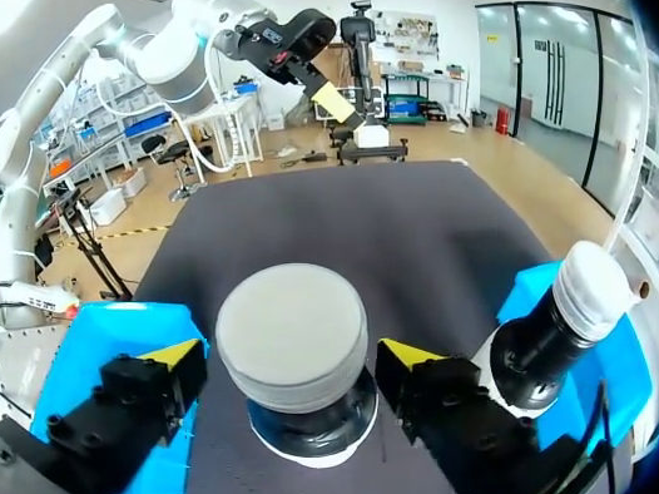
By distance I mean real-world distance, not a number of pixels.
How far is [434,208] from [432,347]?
0.893 ft

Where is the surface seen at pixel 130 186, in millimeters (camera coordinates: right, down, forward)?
(-2133, -682, 2235)

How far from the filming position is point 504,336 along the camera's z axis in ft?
0.380

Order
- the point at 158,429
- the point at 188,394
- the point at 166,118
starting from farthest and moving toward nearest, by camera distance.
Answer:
1. the point at 166,118
2. the point at 188,394
3. the point at 158,429

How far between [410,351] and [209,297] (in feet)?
0.962

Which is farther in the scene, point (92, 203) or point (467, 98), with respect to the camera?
point (467, 98)

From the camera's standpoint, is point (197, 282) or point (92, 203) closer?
point (197, 282)

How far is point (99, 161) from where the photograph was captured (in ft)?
7.717

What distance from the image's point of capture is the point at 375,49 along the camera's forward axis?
10.275ft

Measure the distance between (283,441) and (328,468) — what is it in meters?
0.138

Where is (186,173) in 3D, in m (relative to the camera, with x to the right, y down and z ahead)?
(-1.515, -0.799, 2.463)

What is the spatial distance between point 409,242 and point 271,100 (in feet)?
12.668

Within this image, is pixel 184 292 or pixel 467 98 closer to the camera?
pixel 184 292

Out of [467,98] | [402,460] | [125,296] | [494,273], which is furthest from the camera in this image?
[467,98]

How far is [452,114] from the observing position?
3583 mm

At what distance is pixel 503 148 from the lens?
271.1 cm

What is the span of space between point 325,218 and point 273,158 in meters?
2.464

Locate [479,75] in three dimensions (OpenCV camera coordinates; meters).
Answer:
(2.702, -2.952, 3.358)

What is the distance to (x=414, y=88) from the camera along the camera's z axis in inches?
132.22

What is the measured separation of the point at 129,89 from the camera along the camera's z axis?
8.598ft

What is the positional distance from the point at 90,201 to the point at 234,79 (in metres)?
2.651

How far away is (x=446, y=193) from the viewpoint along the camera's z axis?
0.485 meters

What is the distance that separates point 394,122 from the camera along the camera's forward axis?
334.5 cm
